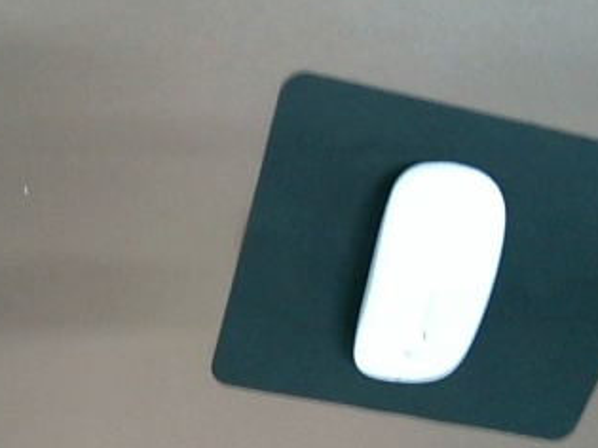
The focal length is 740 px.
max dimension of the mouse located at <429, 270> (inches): 4.4
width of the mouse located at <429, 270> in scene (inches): 2.4
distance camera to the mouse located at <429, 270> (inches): 13.7
